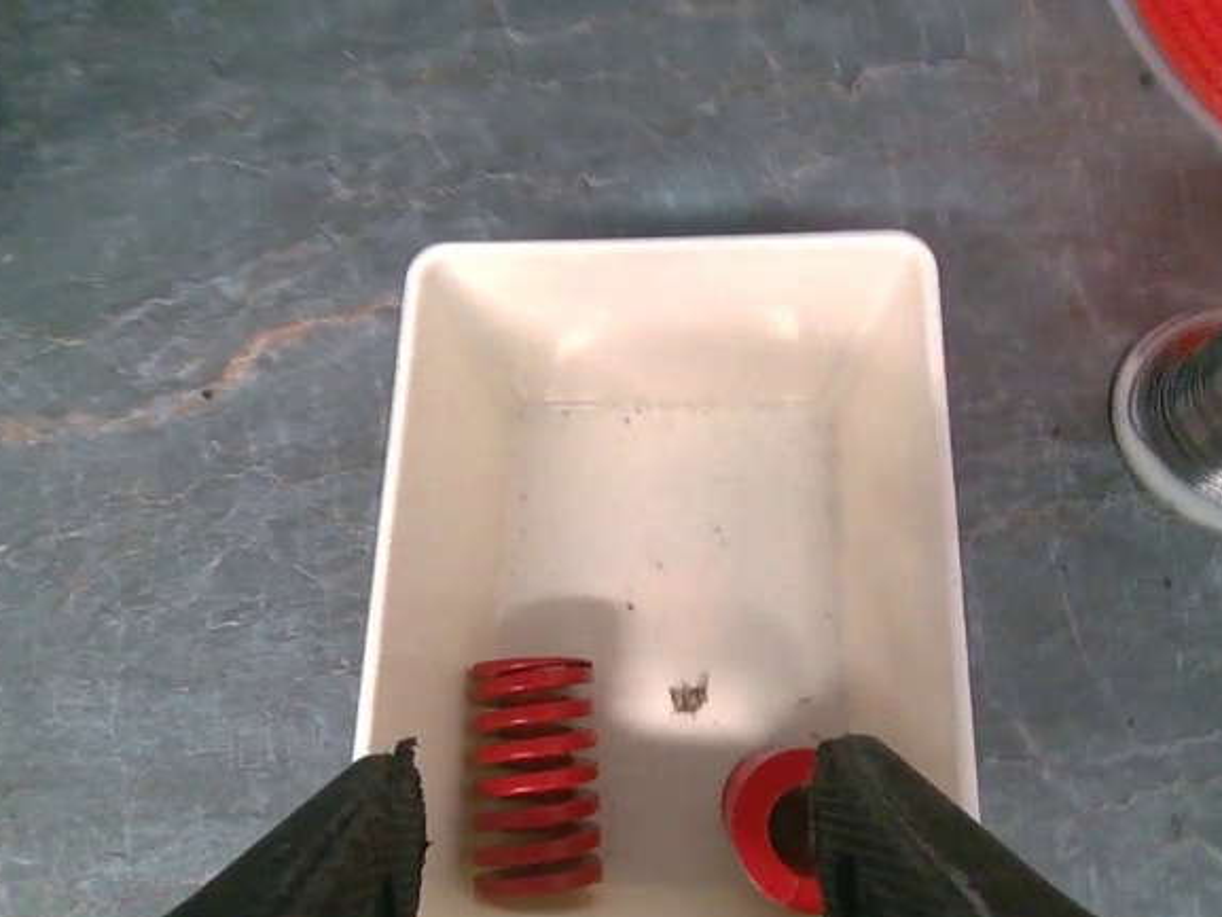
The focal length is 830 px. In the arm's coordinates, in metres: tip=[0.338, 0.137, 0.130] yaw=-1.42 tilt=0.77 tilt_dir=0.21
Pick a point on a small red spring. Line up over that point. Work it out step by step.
Small red spring: at (526, 757)
Spot straight below the gripper: (634, 772)
Error right in the image ~ -0.023 m
Error up in the image ~ 0.003 m
Image right, in the arm's axes = (cos(yaw), sin(yaw)) = (cos(-1.42), sin(-1.42)) = (0.150, -0.989)
Image up, in the arm's axes = (-sin(yaw), cos(yaw)) = (0.989, 0.150)
Move = error right * image right + error up * image up = -0.023 * (0.150, -0.989) + 0.003 * (0.989, 0.150) = (0.000, 0.023) m
Goal = tip + move = (0.338, 0.137) + (0.000, 0.023) = (0.338, 0.160) m
Length of the move = sqrt(0.000**2 + 0.023**2) = 0.023 m
Lined up to begin with (within 0.02 m)? 0.023 >= 0.02, so no
